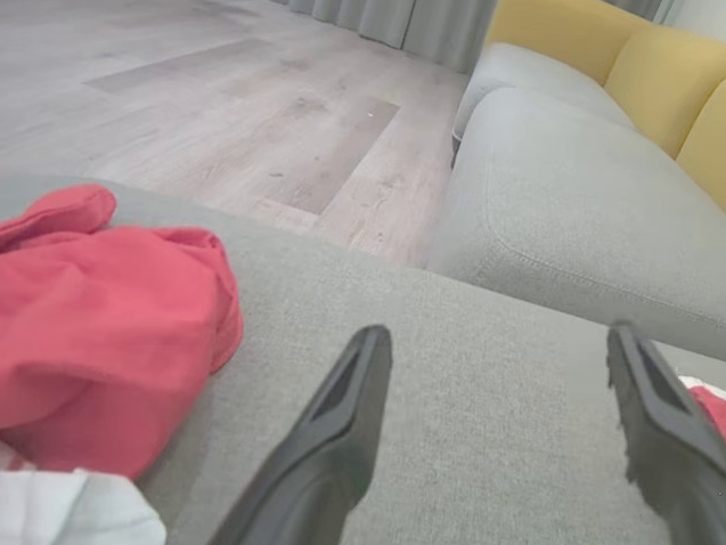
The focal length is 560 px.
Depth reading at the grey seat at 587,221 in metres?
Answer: 0.698 metres.
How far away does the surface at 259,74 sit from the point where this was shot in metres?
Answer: 2.187 metres.
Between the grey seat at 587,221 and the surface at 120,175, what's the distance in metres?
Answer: 0.977 metres.
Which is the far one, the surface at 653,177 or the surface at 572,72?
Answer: The surface at 572,72.
